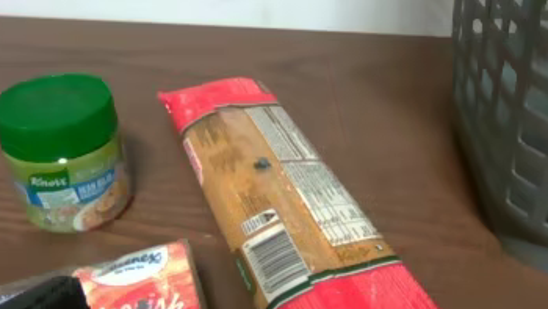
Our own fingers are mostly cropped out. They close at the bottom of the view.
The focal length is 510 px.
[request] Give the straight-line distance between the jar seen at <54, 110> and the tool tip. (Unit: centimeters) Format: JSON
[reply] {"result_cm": 25.5}
